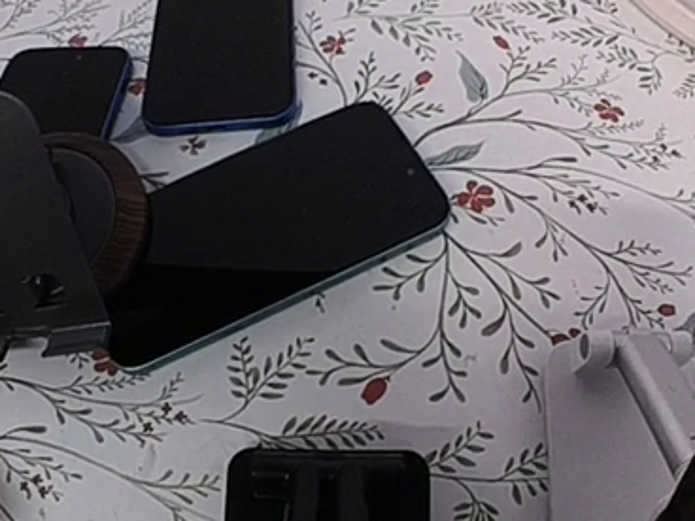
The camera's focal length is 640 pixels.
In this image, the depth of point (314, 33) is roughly 0.31 m.
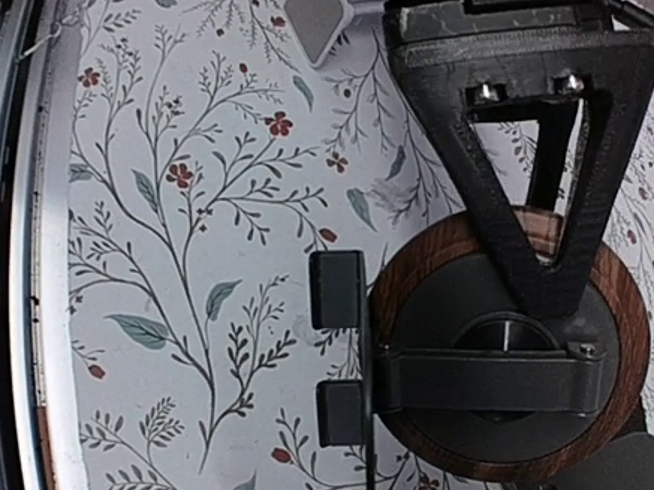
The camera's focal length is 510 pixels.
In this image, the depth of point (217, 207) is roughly 0.29 m.
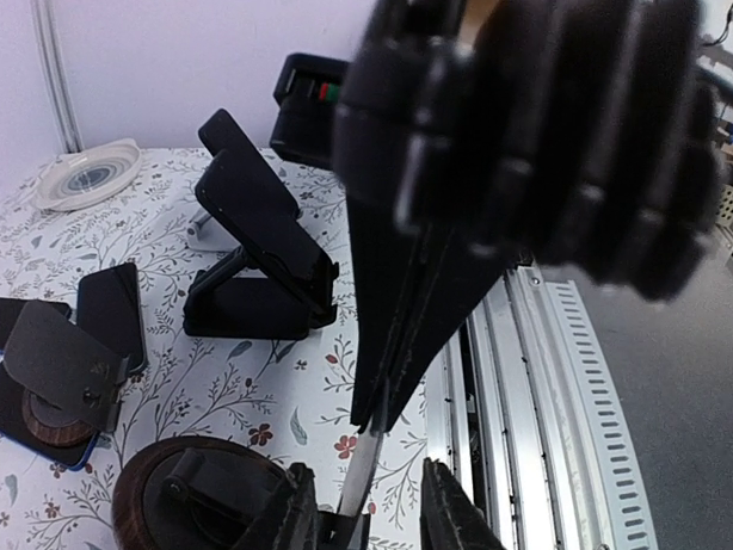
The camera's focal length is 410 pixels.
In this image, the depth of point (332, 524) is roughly 0.14 m.
